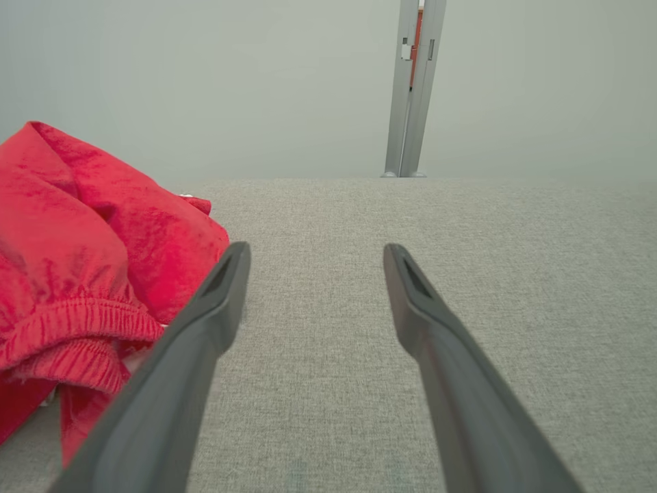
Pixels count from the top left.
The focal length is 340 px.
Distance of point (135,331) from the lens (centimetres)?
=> 14.6cm.
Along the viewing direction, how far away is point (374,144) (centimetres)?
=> 70.8cm.
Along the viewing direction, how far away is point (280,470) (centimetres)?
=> 16.4cm.
